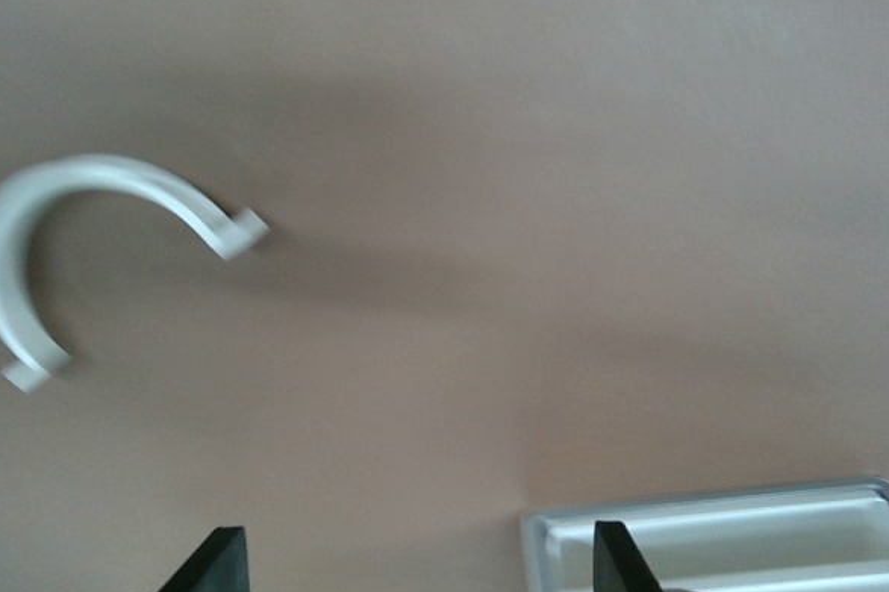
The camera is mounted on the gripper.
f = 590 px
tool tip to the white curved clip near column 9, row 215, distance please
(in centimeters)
~33.5 cm
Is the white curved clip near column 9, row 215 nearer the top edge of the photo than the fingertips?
yes
